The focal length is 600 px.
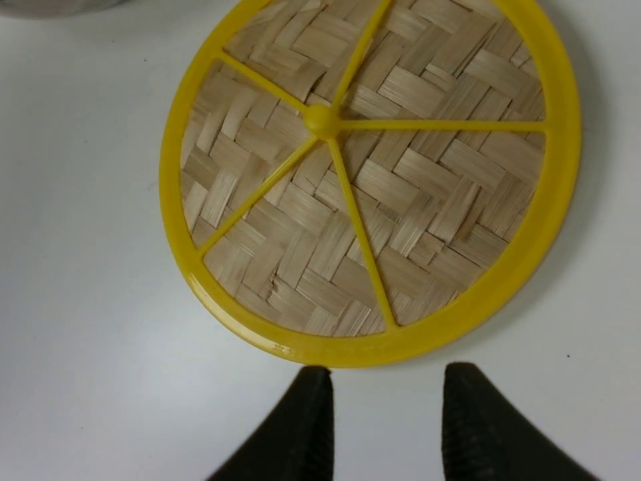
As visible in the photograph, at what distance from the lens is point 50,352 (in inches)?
15.04

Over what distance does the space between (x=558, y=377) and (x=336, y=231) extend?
12.0 cm

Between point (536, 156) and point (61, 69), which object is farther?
point (61, 69)

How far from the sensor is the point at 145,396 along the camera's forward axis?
348 mm

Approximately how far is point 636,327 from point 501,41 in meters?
0.143

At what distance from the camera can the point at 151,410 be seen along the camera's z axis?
344 mm

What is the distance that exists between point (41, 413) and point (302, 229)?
0.684ft

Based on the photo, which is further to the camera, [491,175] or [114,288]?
[114,288]

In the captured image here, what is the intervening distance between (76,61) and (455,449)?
0.394 m

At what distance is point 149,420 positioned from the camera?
1.128 feet

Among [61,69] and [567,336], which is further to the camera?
[61,69]

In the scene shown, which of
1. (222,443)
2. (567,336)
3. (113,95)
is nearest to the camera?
(567,336)

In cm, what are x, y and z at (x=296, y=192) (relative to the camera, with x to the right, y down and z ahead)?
(-1.1, -2.3, 29.7)

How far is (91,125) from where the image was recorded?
1.312 feet

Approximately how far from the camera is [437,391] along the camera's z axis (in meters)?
0.281

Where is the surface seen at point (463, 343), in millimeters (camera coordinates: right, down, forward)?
(67, 48, 279)

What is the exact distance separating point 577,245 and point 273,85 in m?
0.168

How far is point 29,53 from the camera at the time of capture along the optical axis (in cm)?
43.5

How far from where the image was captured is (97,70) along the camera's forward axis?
1.332 feet

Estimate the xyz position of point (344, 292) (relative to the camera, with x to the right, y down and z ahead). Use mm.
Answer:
(11, 24, 285)

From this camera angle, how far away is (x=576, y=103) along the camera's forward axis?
0.868 feet

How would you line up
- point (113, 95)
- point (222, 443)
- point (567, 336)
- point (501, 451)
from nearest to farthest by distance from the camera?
point (501, 451) < point (567, 336) < point (222, 443) < point (113, 95)

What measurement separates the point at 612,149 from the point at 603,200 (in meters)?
0.024
